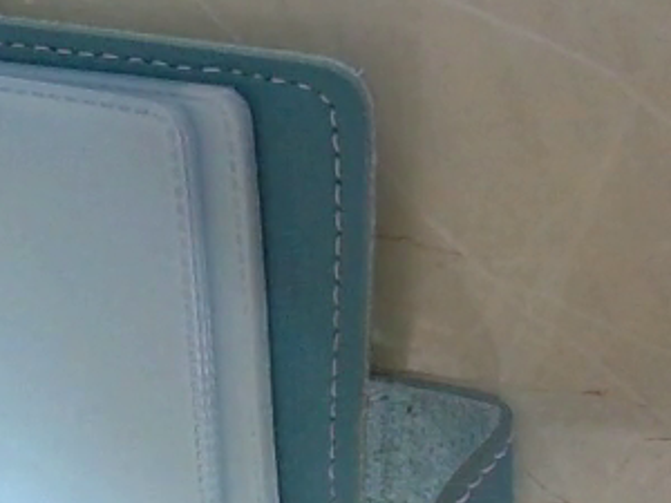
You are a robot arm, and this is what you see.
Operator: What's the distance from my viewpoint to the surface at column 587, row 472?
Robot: 107 mm or so.
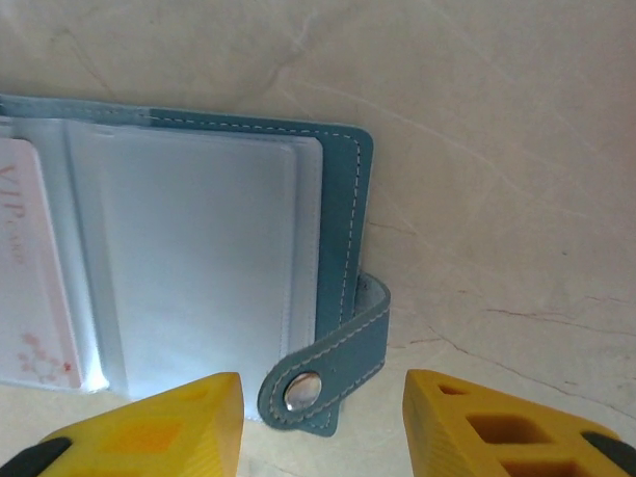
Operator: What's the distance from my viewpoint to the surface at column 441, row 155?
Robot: 106 mm or so.
